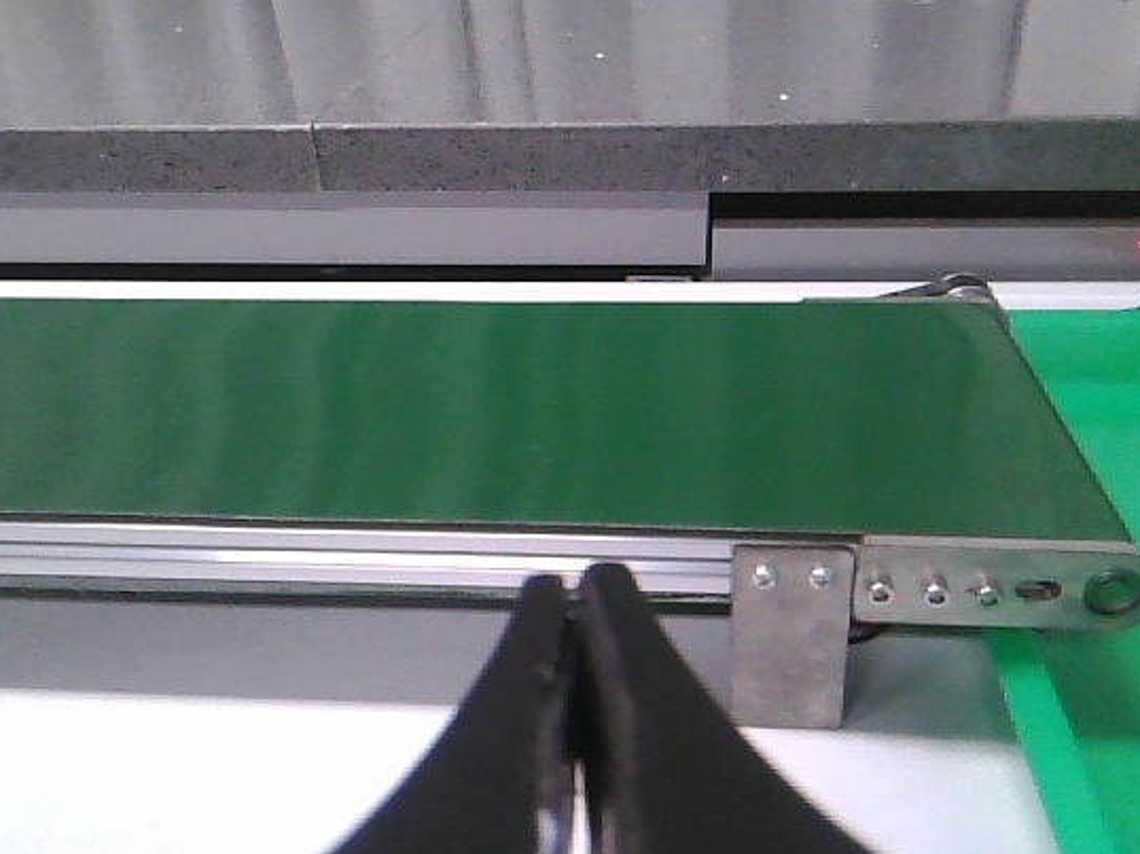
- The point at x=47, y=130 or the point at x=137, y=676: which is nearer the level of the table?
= point at x=137, y=676
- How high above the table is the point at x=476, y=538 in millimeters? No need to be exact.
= 67
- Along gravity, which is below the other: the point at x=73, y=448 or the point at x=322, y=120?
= point at x=73, y=448
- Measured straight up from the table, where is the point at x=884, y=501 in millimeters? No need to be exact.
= 70
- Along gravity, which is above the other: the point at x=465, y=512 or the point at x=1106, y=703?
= point at x=465, y=512
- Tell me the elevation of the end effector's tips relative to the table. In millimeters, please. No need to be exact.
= 178
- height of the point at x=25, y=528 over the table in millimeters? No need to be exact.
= 67
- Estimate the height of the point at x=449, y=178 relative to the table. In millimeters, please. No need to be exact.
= 64
